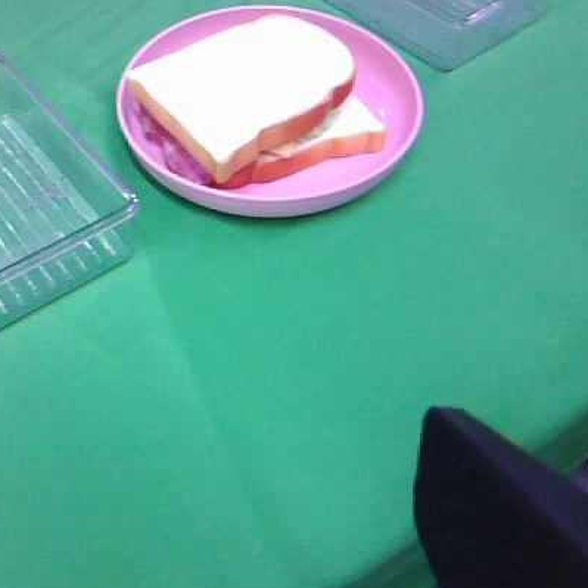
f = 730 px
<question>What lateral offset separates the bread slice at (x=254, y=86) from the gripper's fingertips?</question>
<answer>5.0 centimetres to the right</answer>
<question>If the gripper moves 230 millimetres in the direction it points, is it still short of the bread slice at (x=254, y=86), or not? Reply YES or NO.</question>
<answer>YES</answer>
